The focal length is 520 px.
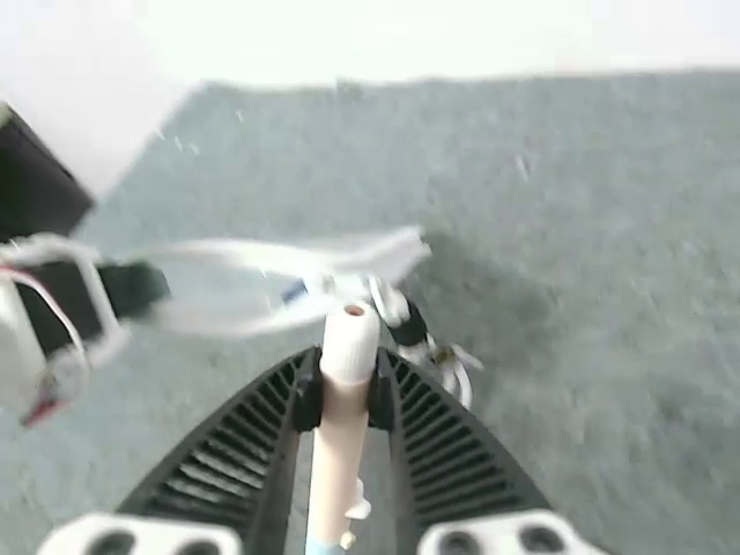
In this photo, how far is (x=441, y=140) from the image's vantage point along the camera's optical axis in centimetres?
51.8

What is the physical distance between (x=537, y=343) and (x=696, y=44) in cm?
33.4

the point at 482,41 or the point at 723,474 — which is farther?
the point at 482,41

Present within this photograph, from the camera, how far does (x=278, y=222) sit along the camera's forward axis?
54.2cm

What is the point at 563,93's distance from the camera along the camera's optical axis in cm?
51.2

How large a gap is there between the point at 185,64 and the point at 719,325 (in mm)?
669

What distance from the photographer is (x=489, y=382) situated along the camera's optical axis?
0.337 m

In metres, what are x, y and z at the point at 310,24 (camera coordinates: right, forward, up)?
(-0.077, 0.575, 0.278)

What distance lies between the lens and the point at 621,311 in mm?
334

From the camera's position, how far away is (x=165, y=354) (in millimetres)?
483

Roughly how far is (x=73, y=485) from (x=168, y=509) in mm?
430

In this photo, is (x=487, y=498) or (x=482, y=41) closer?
(x=487, y=498)

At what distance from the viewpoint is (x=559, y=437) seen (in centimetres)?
29.8

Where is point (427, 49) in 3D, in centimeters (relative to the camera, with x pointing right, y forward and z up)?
(4.9, 55.4, 24.3)

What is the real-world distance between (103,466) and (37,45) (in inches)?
25.06

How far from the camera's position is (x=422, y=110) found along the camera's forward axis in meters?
0.555

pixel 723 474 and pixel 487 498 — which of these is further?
pixel 723 474
